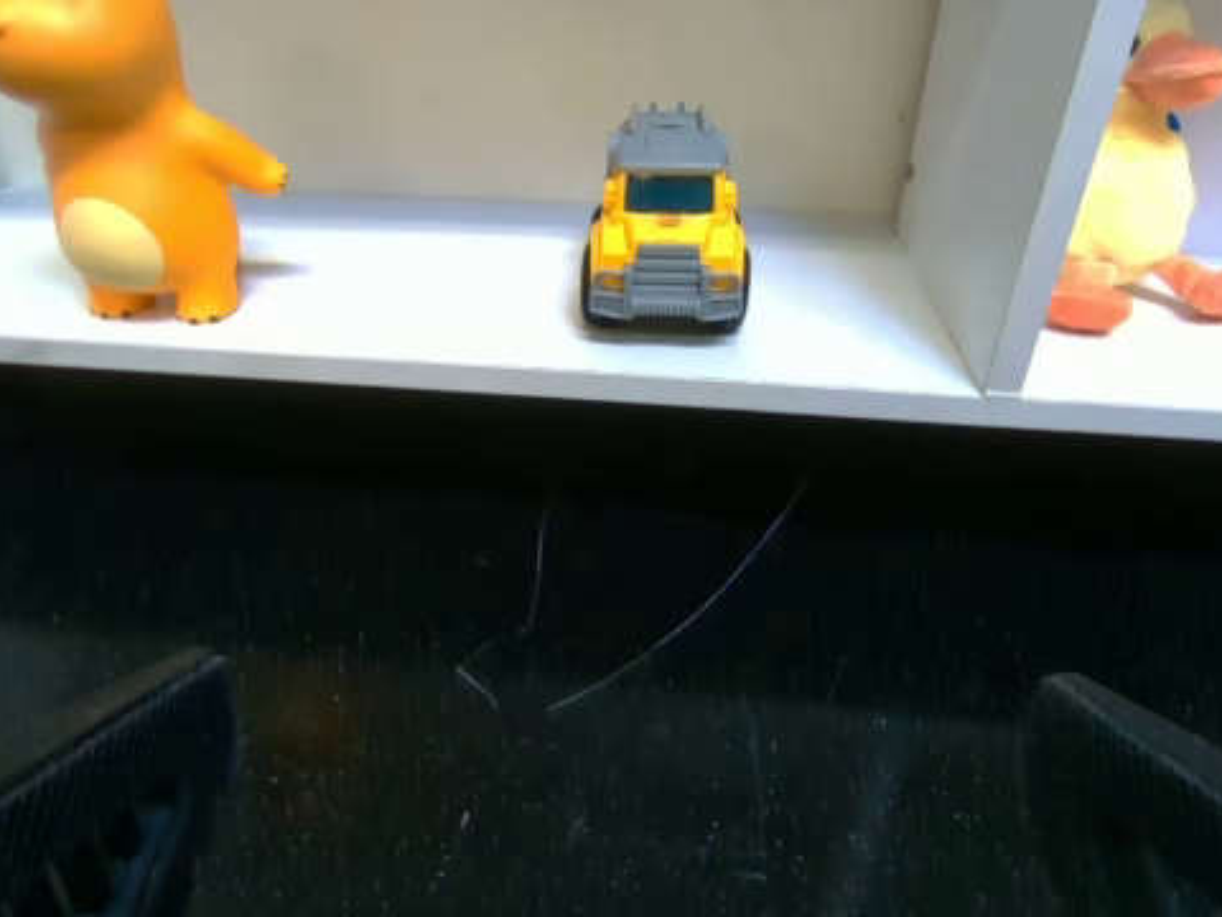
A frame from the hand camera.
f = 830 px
Can I get the width of the yellow toy truck, in meters?
0.052
